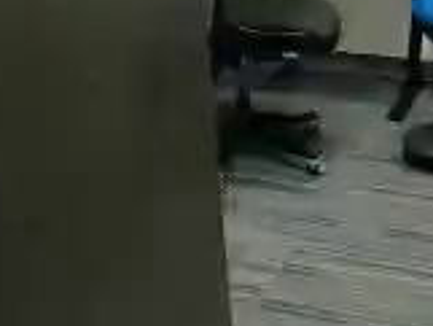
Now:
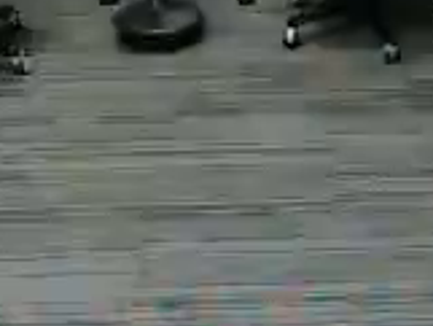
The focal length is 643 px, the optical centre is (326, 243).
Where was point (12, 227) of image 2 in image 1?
[296, 320]
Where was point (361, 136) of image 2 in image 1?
out of view
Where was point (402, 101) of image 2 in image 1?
out of view
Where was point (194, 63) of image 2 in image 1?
out of view
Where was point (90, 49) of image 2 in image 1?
[377, 161]
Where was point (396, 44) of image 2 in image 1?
out of view
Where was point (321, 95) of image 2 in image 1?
out of view
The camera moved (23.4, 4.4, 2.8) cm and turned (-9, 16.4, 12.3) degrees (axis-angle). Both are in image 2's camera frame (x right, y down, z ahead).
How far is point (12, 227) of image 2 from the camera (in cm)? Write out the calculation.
Match in image 1: (296, 320)
Lens distortion: small
Without the rotation = (296, 320) rotated by (9, -16.4, -12.3) degrees = (113, 245)
Shift in x = 113 - 12 = 101 px
Pixels from centre = 113 - 326 = -213 px
Depth = (focal length × move right - pixels from centre × move ahead) / shift = (643 × 23.4 - (-213) × 2.8) / 101 = (15046.2 - (-596.4)) / 101 = 15642.6 / 101 = 154.9 cm
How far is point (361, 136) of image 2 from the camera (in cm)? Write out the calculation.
Match in image 1: out of view, so can't triangulate
Depth ≈ 187.5 cm
